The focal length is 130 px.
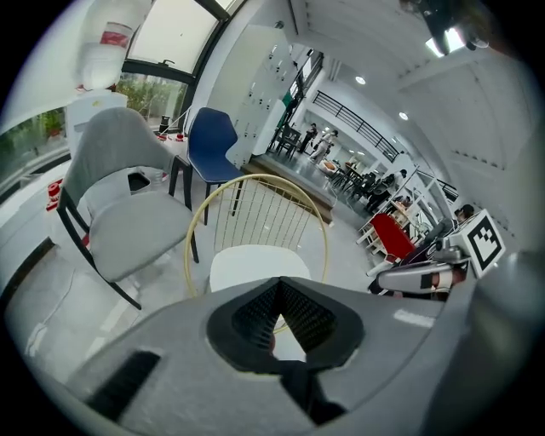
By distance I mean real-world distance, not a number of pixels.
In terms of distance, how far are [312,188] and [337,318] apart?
99.65 inches

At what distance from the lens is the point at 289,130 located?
2827 mm

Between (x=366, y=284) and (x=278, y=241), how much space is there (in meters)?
1.362

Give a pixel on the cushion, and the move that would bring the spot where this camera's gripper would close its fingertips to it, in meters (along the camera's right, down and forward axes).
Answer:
(256, 263), offset (-0.079, 0.121, 0.354)

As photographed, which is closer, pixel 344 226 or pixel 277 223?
pixel 277 223

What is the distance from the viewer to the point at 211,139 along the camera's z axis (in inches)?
34.51

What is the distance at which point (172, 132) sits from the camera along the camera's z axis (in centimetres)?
108.4

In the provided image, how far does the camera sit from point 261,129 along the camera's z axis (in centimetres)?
171.8

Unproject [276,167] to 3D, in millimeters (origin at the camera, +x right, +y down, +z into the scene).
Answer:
(10, -946, 2349)

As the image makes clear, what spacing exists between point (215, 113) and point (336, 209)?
250.5cm

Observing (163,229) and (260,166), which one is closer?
(163,229)

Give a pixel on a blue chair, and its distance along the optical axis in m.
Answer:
(214,146), 0.932 m

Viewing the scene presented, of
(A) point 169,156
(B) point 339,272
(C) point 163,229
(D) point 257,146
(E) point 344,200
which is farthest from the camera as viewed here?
(E) point 344,200

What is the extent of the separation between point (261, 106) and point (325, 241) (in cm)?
168.7

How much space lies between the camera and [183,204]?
1.684 ft

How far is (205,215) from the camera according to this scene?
944 millimetres

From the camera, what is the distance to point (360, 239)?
2.086 metres

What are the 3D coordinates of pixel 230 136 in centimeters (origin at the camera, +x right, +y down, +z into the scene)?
(-39.5, -70.2, 98.1)

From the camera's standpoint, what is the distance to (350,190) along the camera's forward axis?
3.841 meters
